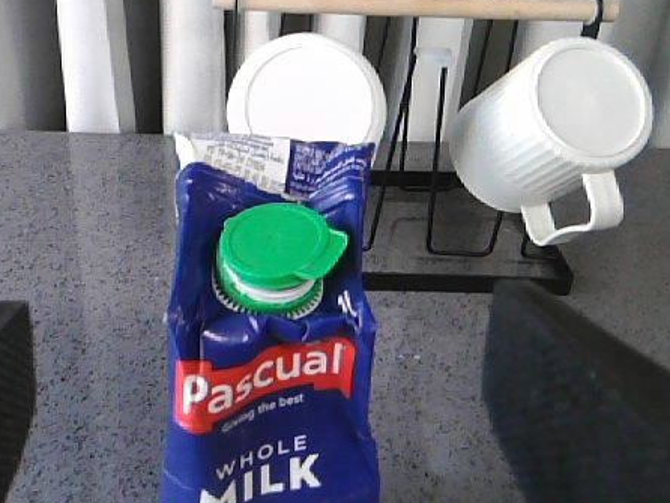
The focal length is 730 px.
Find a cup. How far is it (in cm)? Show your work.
Pixel: (567, 117)
Edges: (489, 205), (646, 84)
Span in pixels = sqrt((646 - 489)**2 + (205 - 84)**2) = 198 px
Physical span ~ 11.2 cm
Distance = focal length * physical span / span in pixels = 730 * 11.2 / 198 = 41.3 cm
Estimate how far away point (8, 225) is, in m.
0.517
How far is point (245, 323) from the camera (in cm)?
19.1
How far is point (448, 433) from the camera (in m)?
0.380
